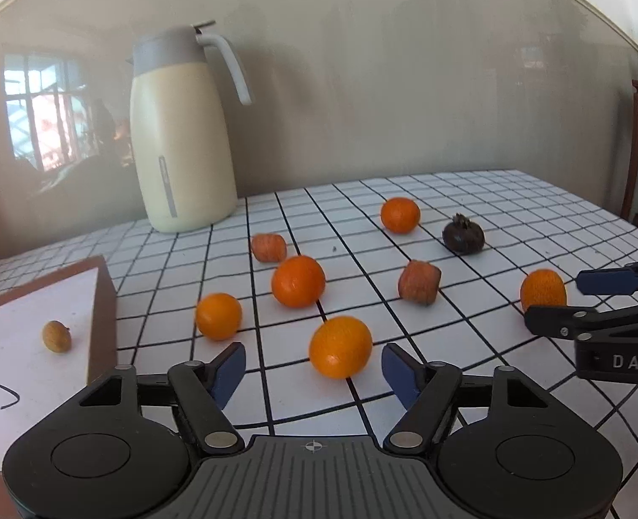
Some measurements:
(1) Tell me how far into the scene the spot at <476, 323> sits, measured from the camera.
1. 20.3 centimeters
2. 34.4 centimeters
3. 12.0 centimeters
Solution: 1.
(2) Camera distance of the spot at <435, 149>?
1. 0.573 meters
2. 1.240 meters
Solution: 1.
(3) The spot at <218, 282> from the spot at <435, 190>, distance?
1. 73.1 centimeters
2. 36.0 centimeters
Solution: 2.
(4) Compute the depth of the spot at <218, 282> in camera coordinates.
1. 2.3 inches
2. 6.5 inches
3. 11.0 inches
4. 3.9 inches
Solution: 3.
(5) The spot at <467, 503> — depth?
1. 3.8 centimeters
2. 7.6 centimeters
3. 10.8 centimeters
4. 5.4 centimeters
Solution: 1.
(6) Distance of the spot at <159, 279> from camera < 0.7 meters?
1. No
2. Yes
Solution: 2.
